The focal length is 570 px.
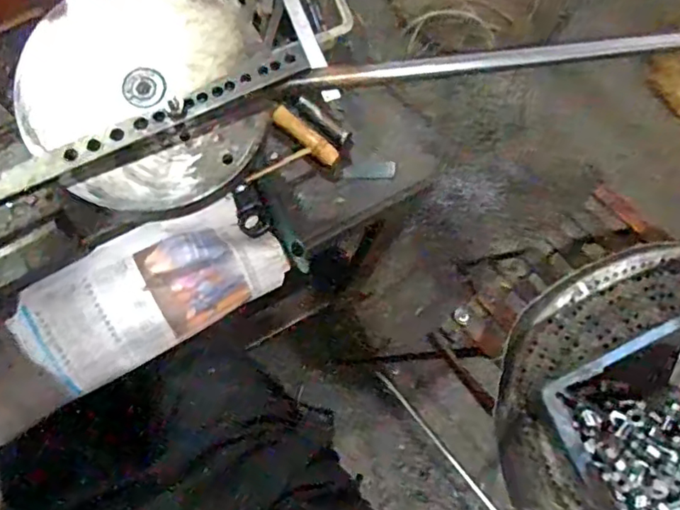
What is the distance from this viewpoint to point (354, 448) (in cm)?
118.4

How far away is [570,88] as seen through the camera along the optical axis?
4.515 feet

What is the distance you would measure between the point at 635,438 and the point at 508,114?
95.8 cm

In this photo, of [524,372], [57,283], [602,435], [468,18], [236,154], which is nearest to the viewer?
[236,154]

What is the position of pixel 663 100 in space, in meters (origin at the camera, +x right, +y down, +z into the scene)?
(0.697, -0.328, 1.377)

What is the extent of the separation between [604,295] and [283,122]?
1.234 feet

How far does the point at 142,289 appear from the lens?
0.490 m

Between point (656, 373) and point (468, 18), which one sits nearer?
point (656, 373)

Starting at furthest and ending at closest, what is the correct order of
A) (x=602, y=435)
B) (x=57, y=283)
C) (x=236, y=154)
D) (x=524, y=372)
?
(x=524, y=372)
(x=602, y=435)
(x=57, y=283)
(x=236, y=154)

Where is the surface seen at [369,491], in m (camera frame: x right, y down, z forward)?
(0.060, 0.505, 1.174)

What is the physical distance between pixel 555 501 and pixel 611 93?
107.9 cm

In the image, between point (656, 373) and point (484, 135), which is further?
point (484, 135)

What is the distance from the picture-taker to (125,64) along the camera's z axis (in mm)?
441

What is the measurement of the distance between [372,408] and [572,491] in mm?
649

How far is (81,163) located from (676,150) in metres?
1.396

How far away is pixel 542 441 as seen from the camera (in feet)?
1.937

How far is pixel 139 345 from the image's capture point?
0.505 metres

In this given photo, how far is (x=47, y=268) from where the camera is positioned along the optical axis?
412mm

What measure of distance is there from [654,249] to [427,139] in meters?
0.775

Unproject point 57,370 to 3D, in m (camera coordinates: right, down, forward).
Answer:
(-0.255, 0.104, 0.475)

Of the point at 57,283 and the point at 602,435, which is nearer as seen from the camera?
the point at 57,283

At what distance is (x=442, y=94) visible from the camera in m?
1.292

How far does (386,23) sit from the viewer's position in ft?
4.531
